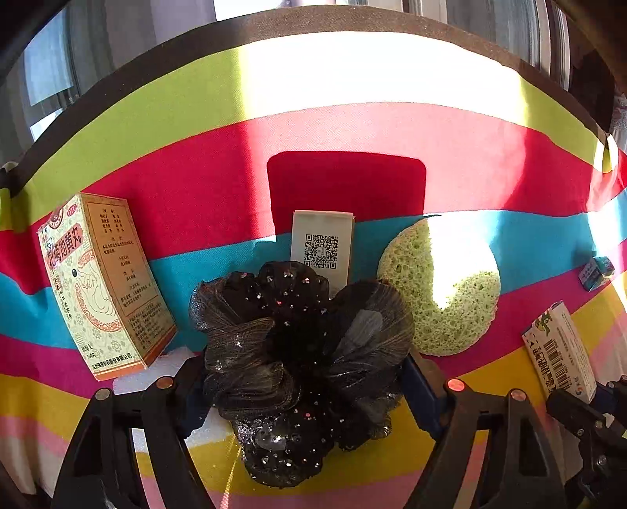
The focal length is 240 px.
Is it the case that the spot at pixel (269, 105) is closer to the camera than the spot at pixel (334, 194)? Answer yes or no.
Yes.
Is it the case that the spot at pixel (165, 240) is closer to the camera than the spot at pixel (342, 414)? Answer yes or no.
No.
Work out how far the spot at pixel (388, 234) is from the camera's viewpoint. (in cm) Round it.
13
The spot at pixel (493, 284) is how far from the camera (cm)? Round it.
12
